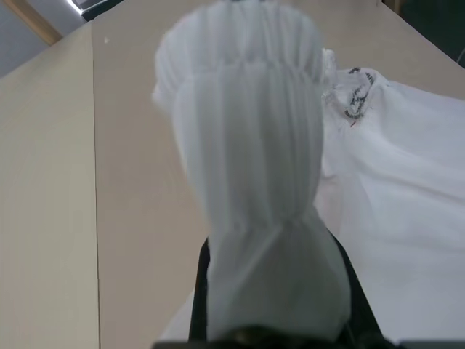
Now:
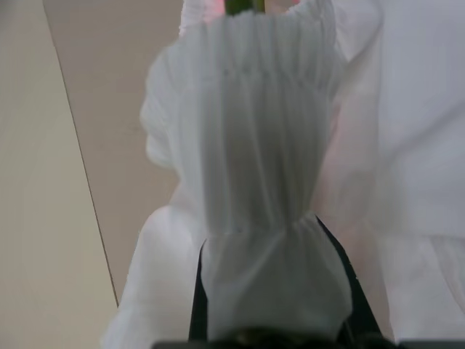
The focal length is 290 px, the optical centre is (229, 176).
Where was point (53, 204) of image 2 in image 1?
[61, 220]
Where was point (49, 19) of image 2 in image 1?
[95, 72]
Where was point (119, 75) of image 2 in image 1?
[145, 127]
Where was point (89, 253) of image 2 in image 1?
[86, 266]
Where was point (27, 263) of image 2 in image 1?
[20, 270]
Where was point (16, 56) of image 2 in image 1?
[57, 94]
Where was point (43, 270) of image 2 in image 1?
[36, 278]
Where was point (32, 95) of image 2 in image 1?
[63, 127]
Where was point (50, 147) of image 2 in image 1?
[70, 172]
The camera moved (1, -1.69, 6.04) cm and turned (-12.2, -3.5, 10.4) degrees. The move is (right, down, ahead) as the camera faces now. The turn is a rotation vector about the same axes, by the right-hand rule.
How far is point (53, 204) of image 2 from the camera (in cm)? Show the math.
Match in image 1: (61, 220)
Lens distortion: small
With the camera's turn undone = (61, 220) rotated by (12.2, 3.5, -10.4) degrees = (91, 184)
Shift in x = 91 - 53 = 38 px
Pixels from centre = 91 - 229 = -138 px
Depth = (focal length * move right - pixels from centre * move ahead) / shift = (290 * 1 - (-138) * 6.04) / 38 = (290 - (-833.52)) / 38 = 1123.52 / 38 = 29.6 cm
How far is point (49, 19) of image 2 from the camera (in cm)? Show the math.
Match in image 1: (95, 72)
Lens distortion: small
With the camera's turn undone = (95, 72) rotated by (12.2, 3.5, -10.4) degrees = (81, 28)
Shift in x = 81 - 49 = 32 px
Pixels from centre = 81 - 229 = -148 px
Depth = (focal length * move right - pixels from centre * move ahead) / shift = (290 * 1 - (-148) * 6.04) / 32 = (290 - (-893.92)) / 32 = 1183.92 / 32 = 37.0 cm
